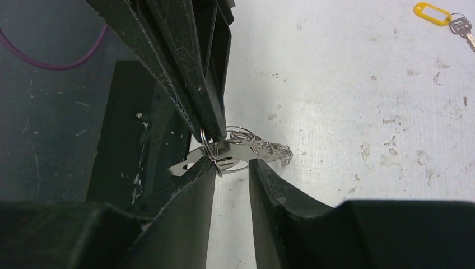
Prompt: Suppose someone nudged the key seen at <460, 25> closer to the gripper. In the camera's view, would it shift right or left?
Response: left

Prompt: If the yellow tag seen at <429, 12> were slid sideways to the nearer side edge of the photo, which edge would it reach, right or left?
Response: right

